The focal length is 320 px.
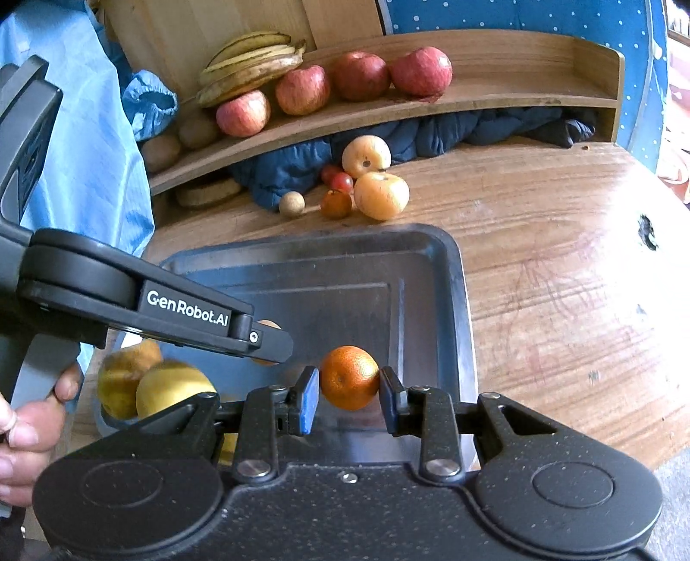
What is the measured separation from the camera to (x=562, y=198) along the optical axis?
25.4 centimetres

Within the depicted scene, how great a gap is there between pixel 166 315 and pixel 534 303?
0.718 feet

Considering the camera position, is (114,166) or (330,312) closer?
(330,312)

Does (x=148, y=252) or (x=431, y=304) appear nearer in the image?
(x=431, y=304)

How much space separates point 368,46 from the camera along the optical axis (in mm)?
314

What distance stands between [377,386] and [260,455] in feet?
0.281

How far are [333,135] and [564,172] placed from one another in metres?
0.259

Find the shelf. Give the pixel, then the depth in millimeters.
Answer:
(496,101), 279 millimeters

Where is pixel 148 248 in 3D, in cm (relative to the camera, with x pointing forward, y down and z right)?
(36.8, -6.7, -26.5)

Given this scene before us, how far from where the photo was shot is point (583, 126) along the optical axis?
0.287m

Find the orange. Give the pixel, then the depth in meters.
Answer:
(349, 377), 0.137 meters

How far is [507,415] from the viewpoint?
0.263 feet

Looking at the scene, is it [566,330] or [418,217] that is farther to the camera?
[418,217]

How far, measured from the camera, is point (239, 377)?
0.723ft

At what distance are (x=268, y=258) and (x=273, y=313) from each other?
5.8 centimetres

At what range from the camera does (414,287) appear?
0.233 metres

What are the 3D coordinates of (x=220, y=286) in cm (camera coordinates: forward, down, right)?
(28.0, -1.1, -11.7)

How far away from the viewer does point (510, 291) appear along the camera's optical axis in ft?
0.692

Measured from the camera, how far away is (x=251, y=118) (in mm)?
307
